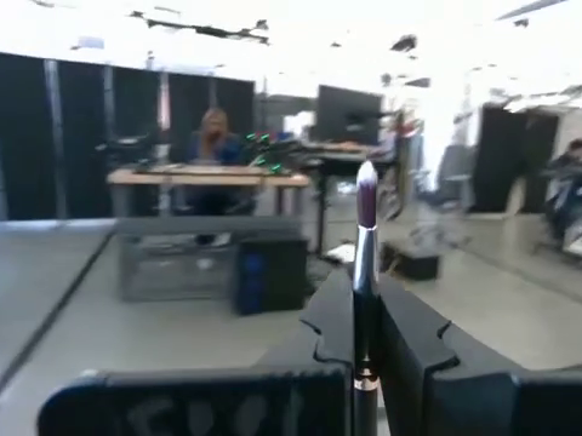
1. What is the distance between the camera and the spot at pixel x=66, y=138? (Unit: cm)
407.3 centimeters
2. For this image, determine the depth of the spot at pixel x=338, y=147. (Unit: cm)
299.6 centimeters
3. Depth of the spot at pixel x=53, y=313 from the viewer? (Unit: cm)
243.1 centimeters
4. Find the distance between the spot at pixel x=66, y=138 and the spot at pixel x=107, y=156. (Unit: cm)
39.5 centimeters
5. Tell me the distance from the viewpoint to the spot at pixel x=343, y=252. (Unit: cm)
317.3 centimeters
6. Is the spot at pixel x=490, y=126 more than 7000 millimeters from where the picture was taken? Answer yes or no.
no
